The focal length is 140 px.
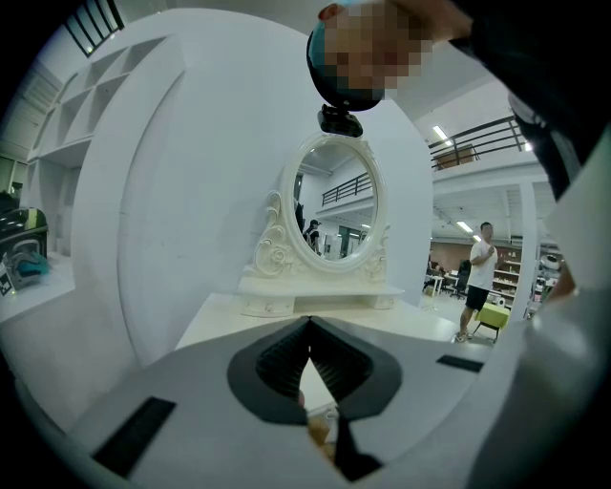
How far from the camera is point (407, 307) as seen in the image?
62.8cm

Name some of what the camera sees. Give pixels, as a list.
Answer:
- oval mirror (334, 206)

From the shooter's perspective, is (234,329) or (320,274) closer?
(234,329)

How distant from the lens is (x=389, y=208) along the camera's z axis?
750mm

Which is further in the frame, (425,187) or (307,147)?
(425,187)

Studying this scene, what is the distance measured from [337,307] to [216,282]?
0.510m

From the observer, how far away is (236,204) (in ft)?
1.690

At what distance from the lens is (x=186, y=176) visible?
0.440 m

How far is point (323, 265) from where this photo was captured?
1.986 ft

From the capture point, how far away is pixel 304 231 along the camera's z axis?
2.000ft

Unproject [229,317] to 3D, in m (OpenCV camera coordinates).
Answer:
(-0.234, 0.220, 0.377)

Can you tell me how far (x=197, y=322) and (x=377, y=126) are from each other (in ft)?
4.176

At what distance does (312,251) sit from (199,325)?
464 mm

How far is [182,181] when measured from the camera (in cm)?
43.7

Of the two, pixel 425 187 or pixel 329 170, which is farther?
pixel 425 187

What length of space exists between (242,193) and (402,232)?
909 mm

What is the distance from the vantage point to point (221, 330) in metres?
0.310

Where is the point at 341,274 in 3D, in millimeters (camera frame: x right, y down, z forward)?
(158, 137, 644)
